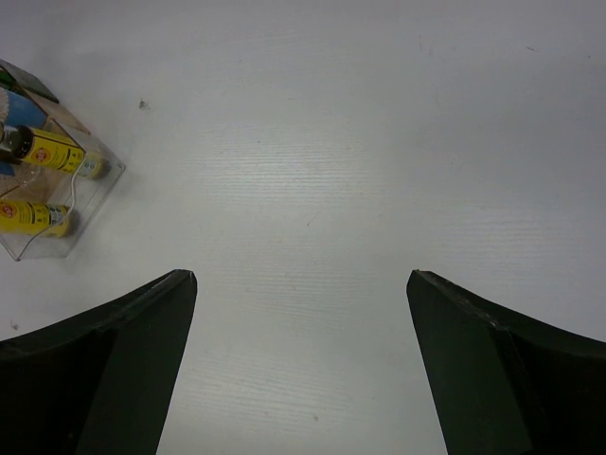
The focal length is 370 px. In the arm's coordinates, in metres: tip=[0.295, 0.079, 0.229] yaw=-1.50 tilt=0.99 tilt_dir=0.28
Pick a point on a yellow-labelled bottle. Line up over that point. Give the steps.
Yellow-labelled bottle: pixel (22, 217)
Going straight down, the gripper lands at: (374, 269)
Gap right in the picture ≈ -0.386 m
Gap up in the picture ≈ 0.060 m
Picture right, in the arm's axes = (cos(yaw), sin(yaw)) = (cos(-1.50), sin(-1.50)) = (0.071, -0.997)
Picture up, in the arm's axes = (-sin(yaw), cos(yaw)) = (0.997, 0.071)
Move = gap right * picture right + gap up * picture up = -0.386 * (0.071, -0.997) + 0.060 * (0.997, 0.071) = (0.032, 0.389) m
Goal = tip + move = (0.295, 0.079) + (0.032, 0.389) = (0.327, 0.468) m
Length of the move = sqrt(0.032^2 + 0.389^2) = 0.390 m
Lined up already (within 0.02 m)? 0.390 >= 0.02, so no
